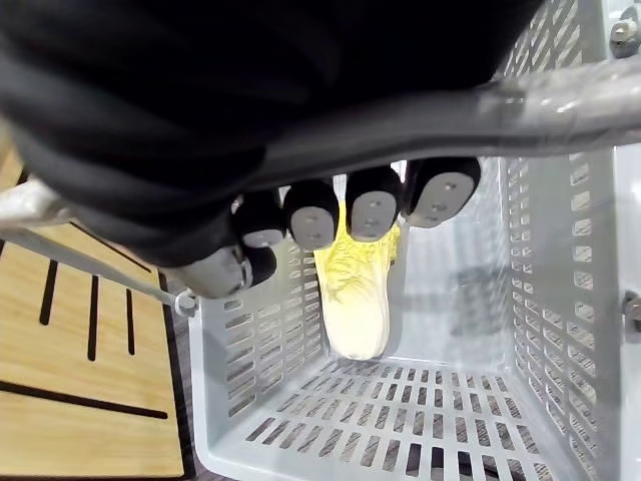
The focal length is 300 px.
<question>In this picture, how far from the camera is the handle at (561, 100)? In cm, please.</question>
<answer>Maybe 5.6 cm.</answer>
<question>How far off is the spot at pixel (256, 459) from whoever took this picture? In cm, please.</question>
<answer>About 20.7 cm.</answer>
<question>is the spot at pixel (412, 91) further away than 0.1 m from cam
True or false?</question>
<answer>false</answer>
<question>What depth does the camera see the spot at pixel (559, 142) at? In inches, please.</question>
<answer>2.4 in, roughly.</answer>
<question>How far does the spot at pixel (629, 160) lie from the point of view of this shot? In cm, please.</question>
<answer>It's 11.0 cm away.</answer>
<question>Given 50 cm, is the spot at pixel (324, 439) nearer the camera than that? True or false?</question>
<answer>true</answer>
